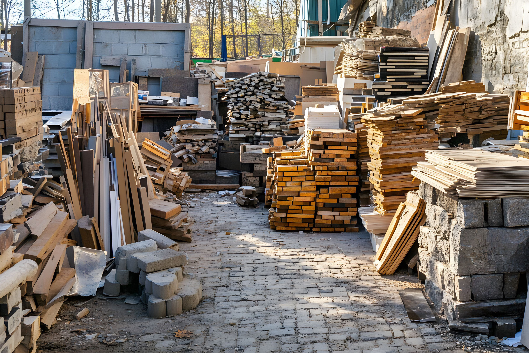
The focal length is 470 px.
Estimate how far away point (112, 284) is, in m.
5.719
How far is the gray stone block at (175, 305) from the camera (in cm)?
519.5
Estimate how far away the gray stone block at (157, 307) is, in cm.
515.6
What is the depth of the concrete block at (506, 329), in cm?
453.9
